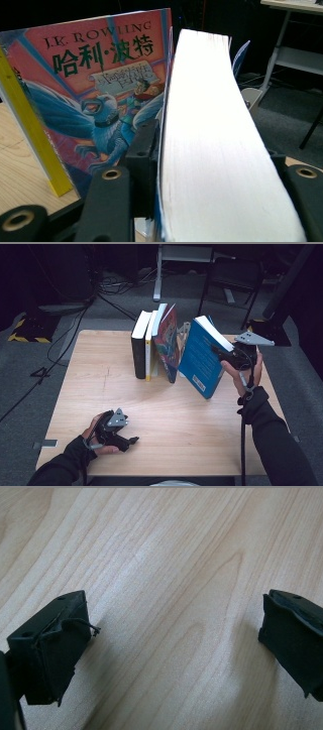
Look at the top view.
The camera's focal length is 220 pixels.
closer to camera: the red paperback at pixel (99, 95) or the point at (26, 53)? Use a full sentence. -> Comparing the red paperback at pixel (99, 95) with the point at (26, 53), the nearer to the camera is the point at (26, 53).
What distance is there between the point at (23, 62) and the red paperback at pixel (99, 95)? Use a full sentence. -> The distance separating the point at (23, 62) and the red paperback at pixel (99, 95) is roughly 0.076 m.
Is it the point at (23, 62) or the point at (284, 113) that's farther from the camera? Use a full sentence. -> Of the point at (23, 62) and the point at (284, 113), the camera is farther from the point at (284, 113).
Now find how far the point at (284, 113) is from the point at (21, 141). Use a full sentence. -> The vector from the point at (21, 141) to the point at (284, 113) has a length of 1.635 m.
